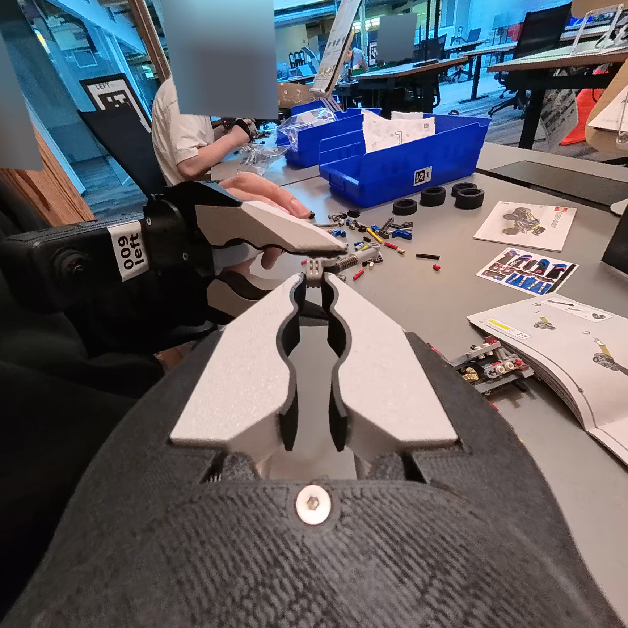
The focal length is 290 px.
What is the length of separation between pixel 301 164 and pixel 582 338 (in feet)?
2.74

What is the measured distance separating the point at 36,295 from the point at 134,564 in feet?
0.56

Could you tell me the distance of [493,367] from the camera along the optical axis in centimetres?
23.6

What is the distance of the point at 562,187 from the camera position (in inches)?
19.68

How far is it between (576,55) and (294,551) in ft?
7.53

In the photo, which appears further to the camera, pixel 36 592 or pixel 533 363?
pixel 533 363

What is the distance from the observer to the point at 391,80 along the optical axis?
9.463ft

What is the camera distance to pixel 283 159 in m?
1.03

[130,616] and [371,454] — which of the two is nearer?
[130,616]

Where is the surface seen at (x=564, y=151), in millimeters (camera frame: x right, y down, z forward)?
(2169, -1412, 2465)

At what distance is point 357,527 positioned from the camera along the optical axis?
4.8cm

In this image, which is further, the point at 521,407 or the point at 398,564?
the point at 521,407

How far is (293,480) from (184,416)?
0.18 meters

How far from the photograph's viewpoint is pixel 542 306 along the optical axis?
0.30m

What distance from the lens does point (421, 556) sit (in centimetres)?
4.6

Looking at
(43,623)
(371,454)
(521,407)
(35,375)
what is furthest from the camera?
(521,407)

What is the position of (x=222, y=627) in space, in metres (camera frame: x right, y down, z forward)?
(-0.012, 0.041, 0.040)

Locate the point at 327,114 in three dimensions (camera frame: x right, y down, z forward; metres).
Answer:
(0.041, -0.635, 0.893)

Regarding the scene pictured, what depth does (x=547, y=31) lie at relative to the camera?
10.199 feet

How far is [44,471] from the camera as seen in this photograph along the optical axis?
0.17 meters

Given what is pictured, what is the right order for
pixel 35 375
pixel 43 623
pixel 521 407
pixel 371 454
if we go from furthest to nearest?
pixel 521 407 > pixel 35 375 > pixel 371 454 > pixel 43 623

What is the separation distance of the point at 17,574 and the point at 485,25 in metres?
7.26

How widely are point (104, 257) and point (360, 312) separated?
0.18 meters
